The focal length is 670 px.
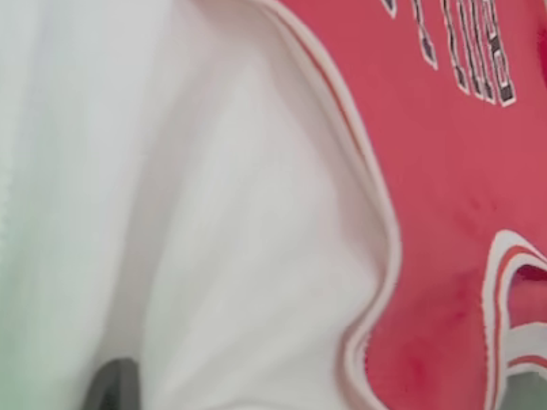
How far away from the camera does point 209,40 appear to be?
0.16 metres

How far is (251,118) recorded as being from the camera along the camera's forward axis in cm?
15.7

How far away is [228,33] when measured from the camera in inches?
6.40

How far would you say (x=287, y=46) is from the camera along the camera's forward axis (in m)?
0.17

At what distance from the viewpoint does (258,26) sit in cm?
17.2
